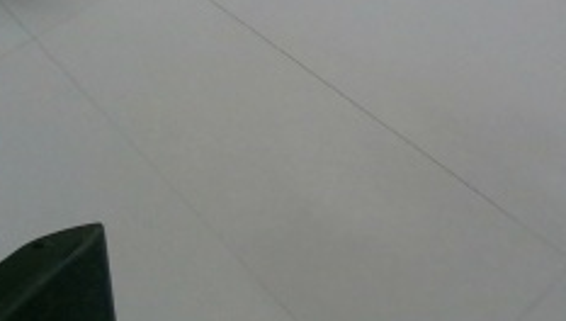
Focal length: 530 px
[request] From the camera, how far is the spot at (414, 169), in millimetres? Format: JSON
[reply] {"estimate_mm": 231}
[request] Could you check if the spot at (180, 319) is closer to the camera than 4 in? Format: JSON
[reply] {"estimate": false}
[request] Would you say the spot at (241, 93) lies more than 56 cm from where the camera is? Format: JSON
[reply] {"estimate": false}
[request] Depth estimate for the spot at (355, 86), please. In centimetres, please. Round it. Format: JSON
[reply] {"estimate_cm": 27}
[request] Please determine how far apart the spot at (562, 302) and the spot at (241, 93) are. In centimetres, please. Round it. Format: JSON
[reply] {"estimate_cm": 18}
